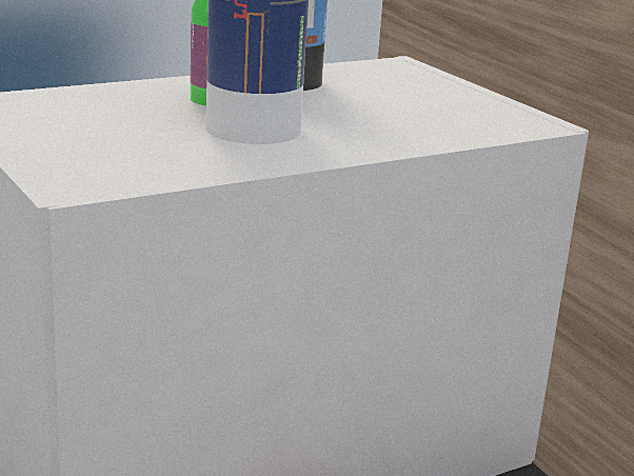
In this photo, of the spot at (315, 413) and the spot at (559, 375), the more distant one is the spot at (559, 375).
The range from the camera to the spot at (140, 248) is 75 cm.
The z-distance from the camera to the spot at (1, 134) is 84 cm.
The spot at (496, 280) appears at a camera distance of 95 cm.
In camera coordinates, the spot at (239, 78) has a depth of 84 cm.
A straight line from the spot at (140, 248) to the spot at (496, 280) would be 33 cm long.
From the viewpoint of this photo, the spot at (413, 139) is 89 cm away.
